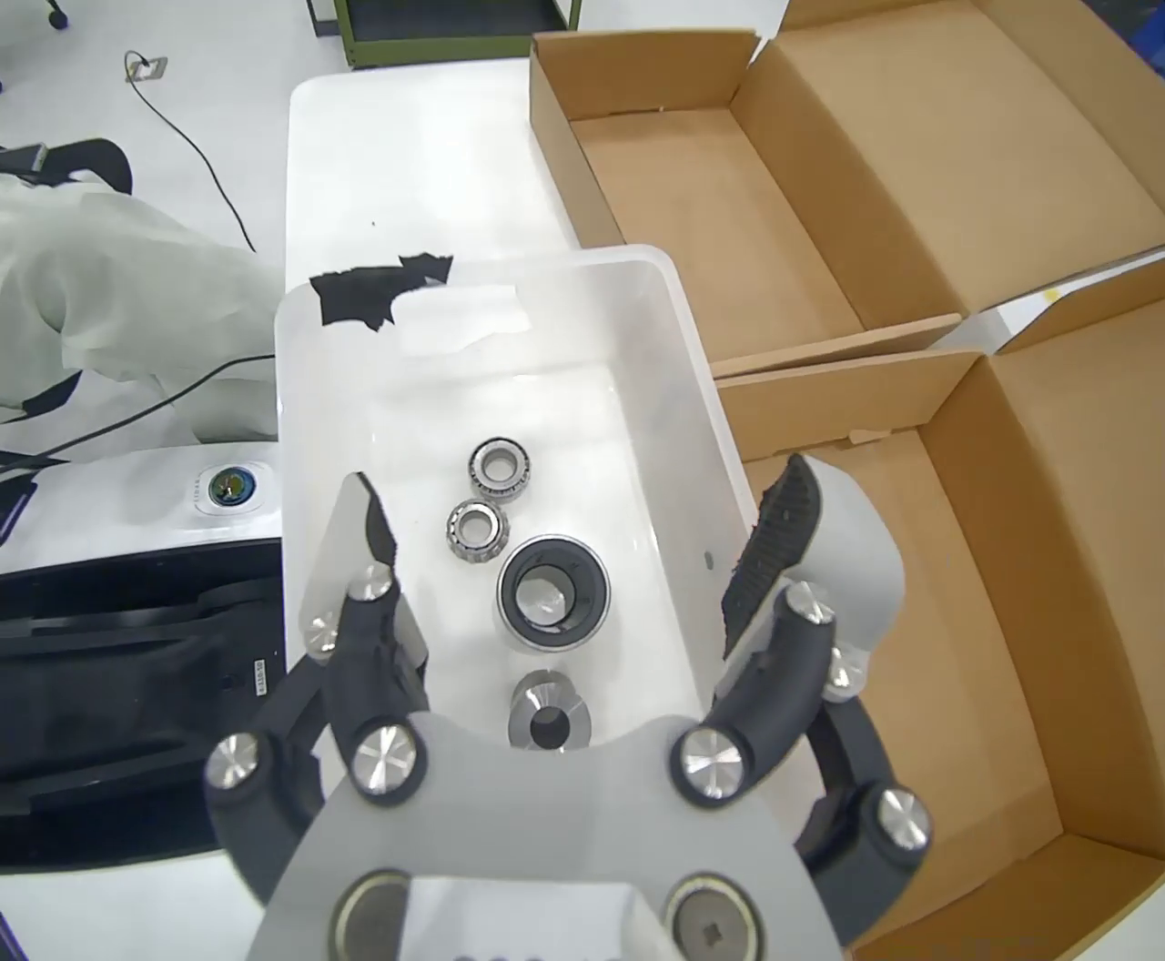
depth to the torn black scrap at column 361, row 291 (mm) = 207
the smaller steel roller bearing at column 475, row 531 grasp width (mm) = 35
